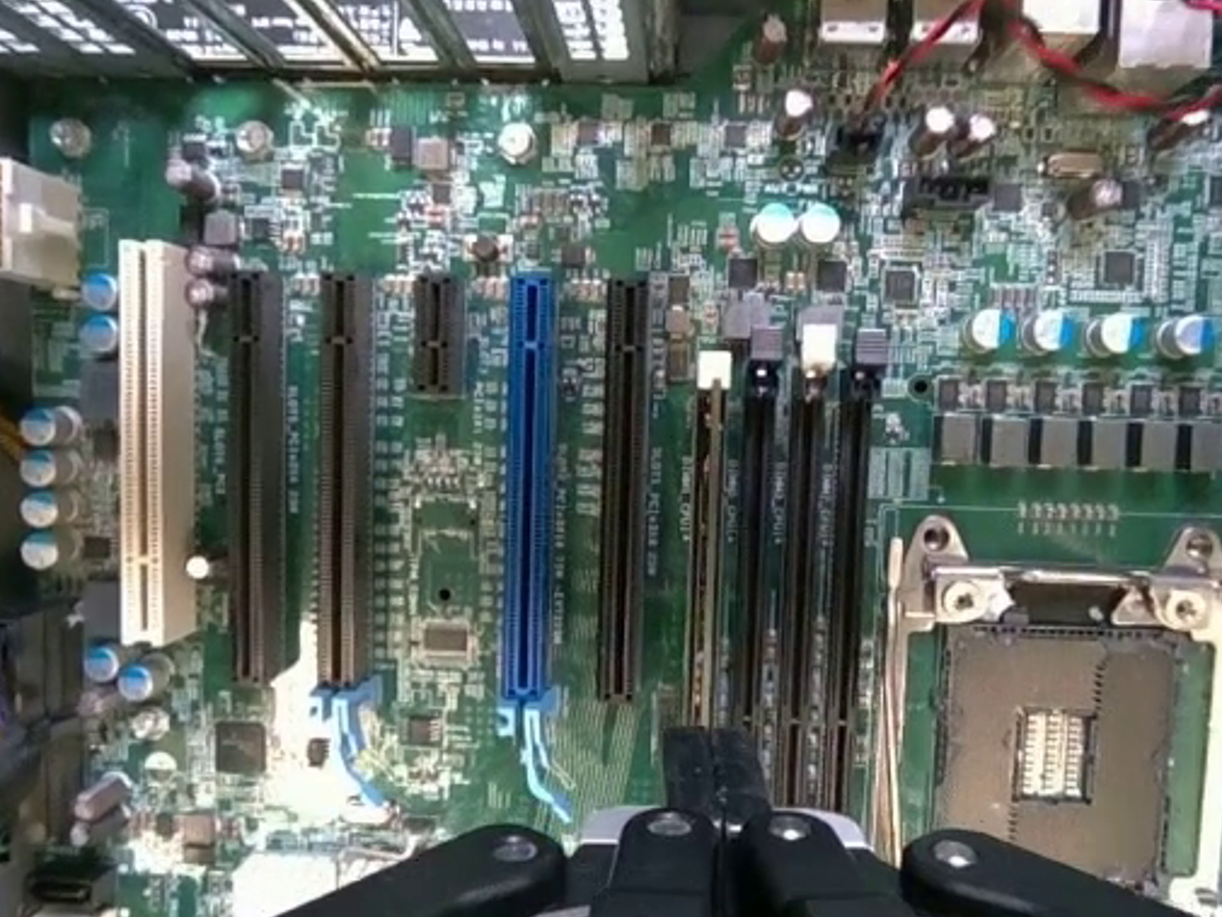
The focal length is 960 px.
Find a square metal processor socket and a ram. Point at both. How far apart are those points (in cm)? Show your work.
Square metal processor socket: at (1056, 719), depth ≈ 20.6 cm
Ram: at (712, 548), depth ≈ 20.5 cm
Offset across the image ≈ 8.4 cm
Depth offset = 20.6 - 20.5 = 0.1 cm
Straight-line distance = √(offset across the image² + depth offset²) = √(8.4² + 0.1²) = 8.4 cm
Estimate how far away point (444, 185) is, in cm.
20.5
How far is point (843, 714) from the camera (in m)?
0.207
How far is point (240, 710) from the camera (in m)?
0.215
